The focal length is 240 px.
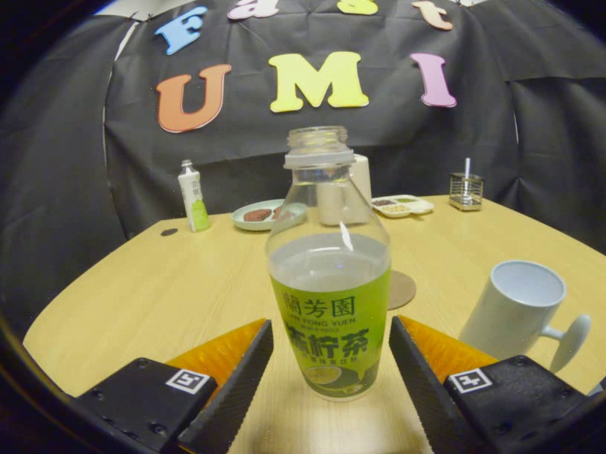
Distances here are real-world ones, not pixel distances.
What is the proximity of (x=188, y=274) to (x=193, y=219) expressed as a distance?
271 millimetres

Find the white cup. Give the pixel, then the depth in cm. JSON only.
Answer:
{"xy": [518, 310], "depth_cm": 9.9}

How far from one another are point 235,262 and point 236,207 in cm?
43.0

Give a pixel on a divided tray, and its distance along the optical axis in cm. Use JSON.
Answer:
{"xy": [403, 205], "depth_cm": 57.0}

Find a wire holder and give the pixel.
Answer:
(466, 192)

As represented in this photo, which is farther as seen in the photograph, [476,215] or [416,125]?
[416,125]

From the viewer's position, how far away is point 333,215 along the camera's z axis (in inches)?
4.12

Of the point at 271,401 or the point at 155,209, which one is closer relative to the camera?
the point at 271,401

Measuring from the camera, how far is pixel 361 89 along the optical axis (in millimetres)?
672

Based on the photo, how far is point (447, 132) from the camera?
2.260 feet

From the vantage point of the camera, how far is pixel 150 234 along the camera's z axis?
0.629 metres

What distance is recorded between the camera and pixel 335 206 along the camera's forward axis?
0.105 m

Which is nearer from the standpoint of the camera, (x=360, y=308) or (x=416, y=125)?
(x=360, y=308)

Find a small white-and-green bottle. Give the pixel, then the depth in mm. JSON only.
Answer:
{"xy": [194, 196], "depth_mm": 574}

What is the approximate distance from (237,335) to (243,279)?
23.0cm

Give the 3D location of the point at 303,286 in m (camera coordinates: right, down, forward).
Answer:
(0.000, 0.029, 0.100)

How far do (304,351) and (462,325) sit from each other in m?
0.177

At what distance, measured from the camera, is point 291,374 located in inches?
6.47

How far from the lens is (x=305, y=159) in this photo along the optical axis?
10.4 cm

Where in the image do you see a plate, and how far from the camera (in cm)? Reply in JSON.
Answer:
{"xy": [257, 215], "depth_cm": 62.6}

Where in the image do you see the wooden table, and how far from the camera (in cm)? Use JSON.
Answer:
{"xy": [158, 297], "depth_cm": 28.3}

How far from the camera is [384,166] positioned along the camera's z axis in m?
0.742

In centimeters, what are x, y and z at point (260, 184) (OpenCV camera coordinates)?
(-14.0, -15.8, 76.7)
